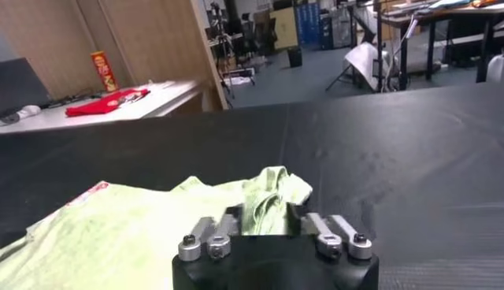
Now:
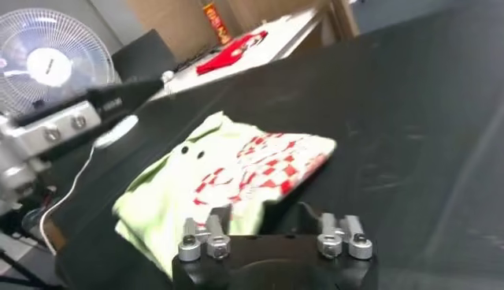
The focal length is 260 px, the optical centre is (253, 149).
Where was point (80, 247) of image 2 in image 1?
out of view
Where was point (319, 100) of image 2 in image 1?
[158, 156]
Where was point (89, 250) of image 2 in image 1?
out of view
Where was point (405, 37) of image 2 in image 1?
[237, 117]
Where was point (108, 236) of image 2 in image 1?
out of view
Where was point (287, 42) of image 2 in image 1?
[163, 104]
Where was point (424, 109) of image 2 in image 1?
[219, 171]
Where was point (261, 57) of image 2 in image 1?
[136, 111]
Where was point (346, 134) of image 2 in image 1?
[162, 185]
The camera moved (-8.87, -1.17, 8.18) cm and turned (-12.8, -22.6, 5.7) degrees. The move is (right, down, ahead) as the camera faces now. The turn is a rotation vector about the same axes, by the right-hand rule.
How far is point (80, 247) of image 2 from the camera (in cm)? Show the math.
Same point in image 1: out of view, so can't triangulate
Estimated depth: about 41.4 cm
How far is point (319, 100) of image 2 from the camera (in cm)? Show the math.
Same point in image 1: (158, 156)
Lens distortion: small
Without the rotation = (158, 156) rotated by (12.8, 22.6, -5.7) degrees = (262, 102)
Shift in x = 262 - 319 = -57 px
Pixels from centre = 262 - 253 = 9 px
Depth = (focal length * move right - pixels from centre * move ahead) / shift = (260 * (-8.87) - 9 * 8.18) / (-57) = (-2306.2 - 73.62) / (-57) = -2379.82 / (-57) = 41.8 cm
